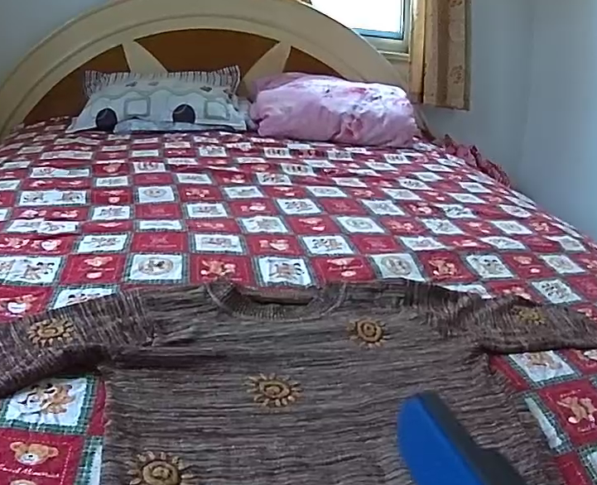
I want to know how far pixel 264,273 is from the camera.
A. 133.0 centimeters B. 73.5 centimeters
B.
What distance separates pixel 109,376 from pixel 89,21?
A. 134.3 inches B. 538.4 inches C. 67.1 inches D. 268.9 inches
C.
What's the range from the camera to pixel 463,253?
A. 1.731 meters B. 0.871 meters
B.
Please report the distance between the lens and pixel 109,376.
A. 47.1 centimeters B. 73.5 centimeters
A.
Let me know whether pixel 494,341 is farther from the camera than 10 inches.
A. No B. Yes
B.
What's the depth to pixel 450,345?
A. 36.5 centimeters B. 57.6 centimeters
B.
